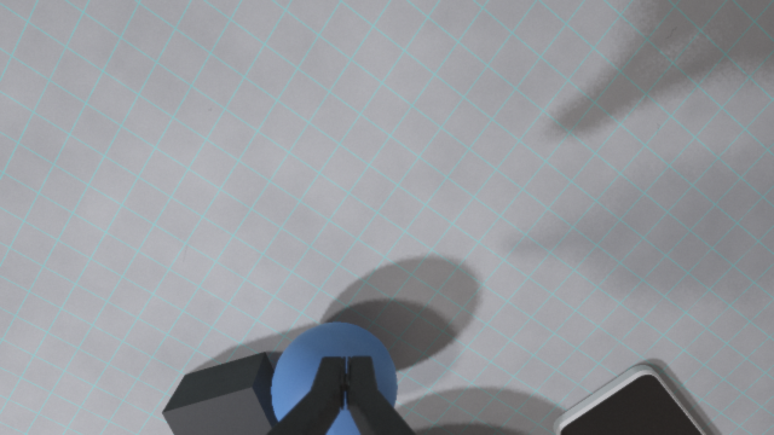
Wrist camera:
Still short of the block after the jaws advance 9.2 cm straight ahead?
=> No.
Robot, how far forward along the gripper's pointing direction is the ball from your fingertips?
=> 5.4 cm.
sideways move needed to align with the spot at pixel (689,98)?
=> 17.4 cm to the right.
